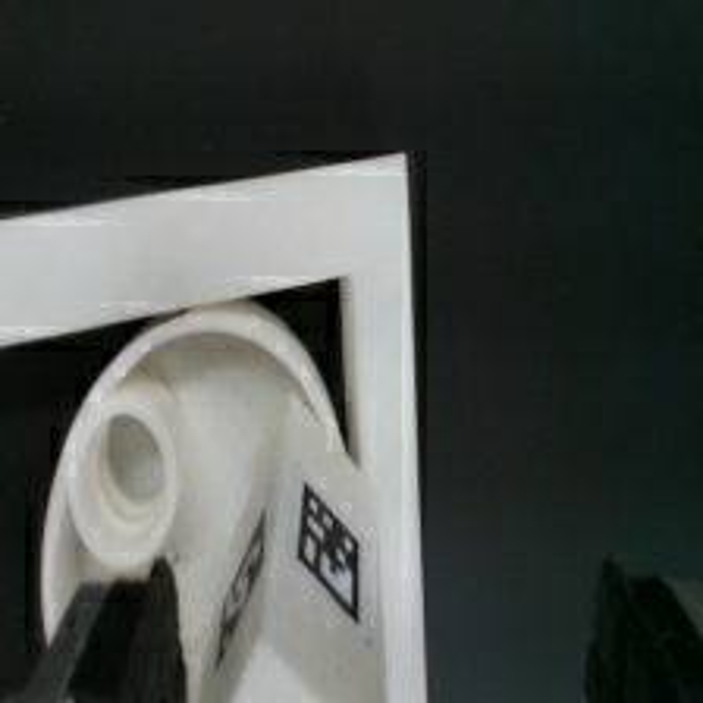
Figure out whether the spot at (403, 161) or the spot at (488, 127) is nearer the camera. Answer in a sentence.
Between the spot at (488, 127) and the spot at (403, 161), the lens is nearest to the spot at (403, 161).
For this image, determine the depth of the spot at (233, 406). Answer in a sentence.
The z-distance from the camera to the spot at (233, 406) is 18.0 cm.
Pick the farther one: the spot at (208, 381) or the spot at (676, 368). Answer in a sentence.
Depth comparison of the spot at (208, 381) and the spot at (676, 368): the farther is the spot at (676, 368).
